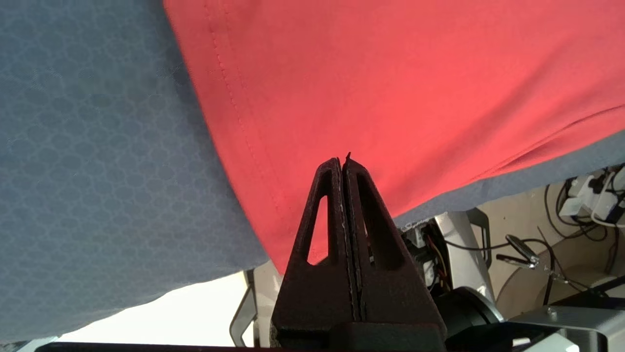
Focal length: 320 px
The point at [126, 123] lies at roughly 13.3 cm from the camera.
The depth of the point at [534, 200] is 103.8 cm.
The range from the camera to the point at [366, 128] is 17.4 cm.
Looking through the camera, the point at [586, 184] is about 104.6 cm away.
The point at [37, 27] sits 11.4 cm from the camera.
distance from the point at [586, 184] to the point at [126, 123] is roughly 134.6 cm
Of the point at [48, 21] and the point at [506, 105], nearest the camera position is the point at [48, 21].
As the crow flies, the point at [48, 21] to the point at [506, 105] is 23.5 cm.
